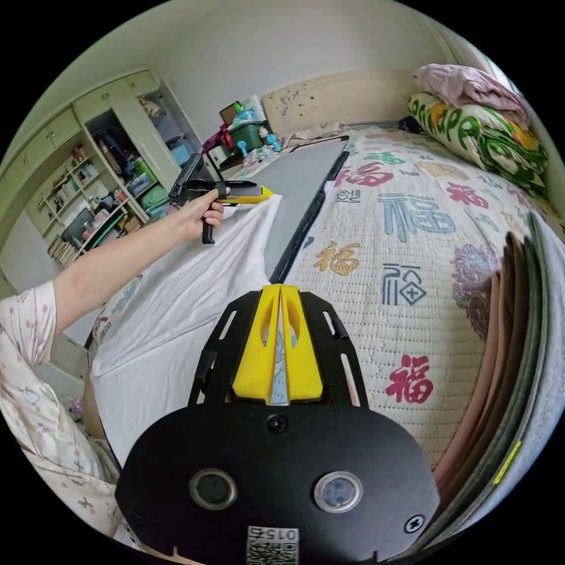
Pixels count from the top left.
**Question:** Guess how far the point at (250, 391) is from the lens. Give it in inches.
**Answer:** 2.3 in

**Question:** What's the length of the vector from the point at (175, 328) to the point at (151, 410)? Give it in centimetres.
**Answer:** 15.0 cm

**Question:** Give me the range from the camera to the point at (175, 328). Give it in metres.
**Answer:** 0.270 m

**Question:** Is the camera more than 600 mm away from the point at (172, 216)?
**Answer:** no

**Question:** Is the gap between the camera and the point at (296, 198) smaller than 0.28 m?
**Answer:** no

